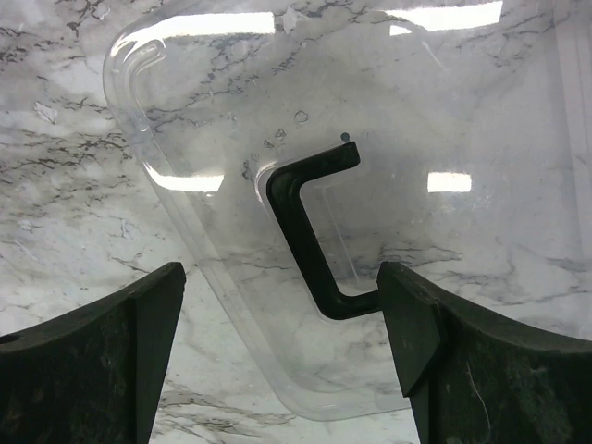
<question>Quick one: fingertip distance to the lid? Measure in inches. Use a full sentence.</question>
<answer>Measured from the fingertips, the lid is 3.9 inches away.</answer>
